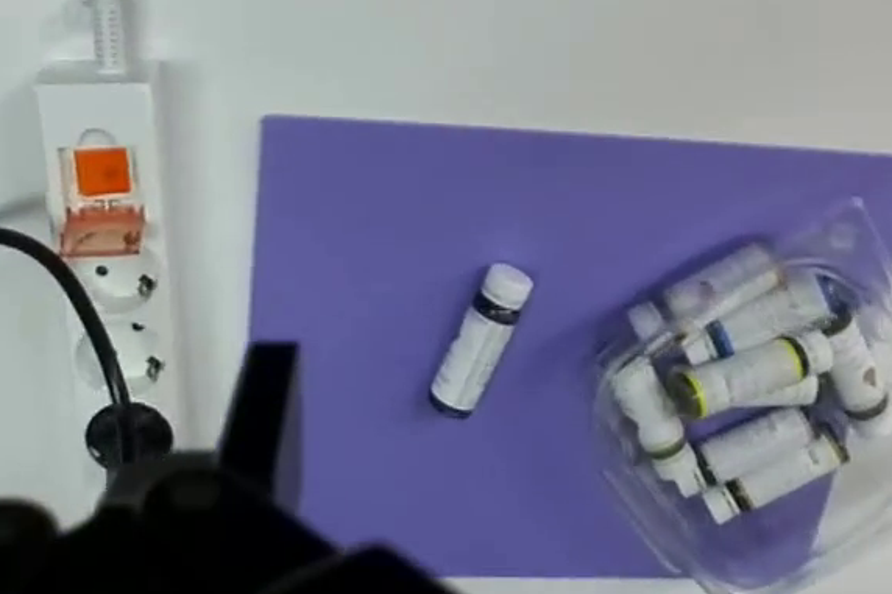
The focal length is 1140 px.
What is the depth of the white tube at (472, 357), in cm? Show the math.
Actual size ≈ 8.3 cm
Edge pixels: (446, 412), (515, 267)
Apparent size = √((515 - 446)² + (412 - 267)²) = 161 px
Depth = focal length · actual size / apparent size = 1140 · 8.3 / 161 = 58.8 cm
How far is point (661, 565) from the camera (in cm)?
65.9
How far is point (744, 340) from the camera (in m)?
0.572
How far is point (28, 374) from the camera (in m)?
0.556
